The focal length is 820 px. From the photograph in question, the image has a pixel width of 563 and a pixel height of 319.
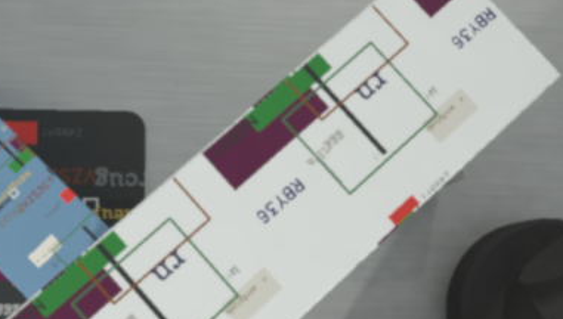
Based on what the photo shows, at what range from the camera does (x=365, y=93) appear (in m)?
0.255

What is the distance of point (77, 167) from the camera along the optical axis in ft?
1.807

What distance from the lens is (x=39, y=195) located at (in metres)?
0.450

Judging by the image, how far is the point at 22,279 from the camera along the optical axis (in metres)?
0.441

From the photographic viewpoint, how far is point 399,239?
58.1 cm

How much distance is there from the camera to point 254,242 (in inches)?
9.52

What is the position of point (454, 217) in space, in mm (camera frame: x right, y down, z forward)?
(120, 41, 590)

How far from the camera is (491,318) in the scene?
546 mm

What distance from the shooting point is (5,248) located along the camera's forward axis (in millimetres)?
442

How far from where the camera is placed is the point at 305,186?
247 millimetres
